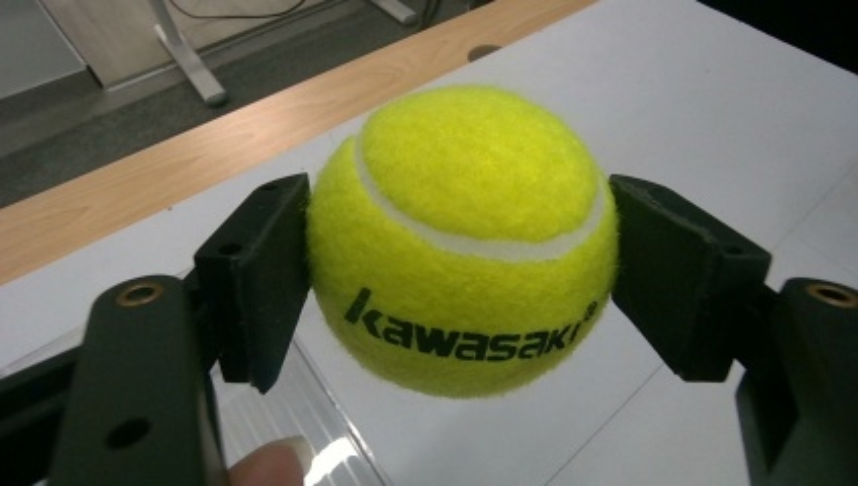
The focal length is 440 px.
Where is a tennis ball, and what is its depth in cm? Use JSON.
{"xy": [462, 215], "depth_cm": 8.1}
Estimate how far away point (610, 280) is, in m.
0.097
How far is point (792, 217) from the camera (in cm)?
33.4
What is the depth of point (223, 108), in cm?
148.3
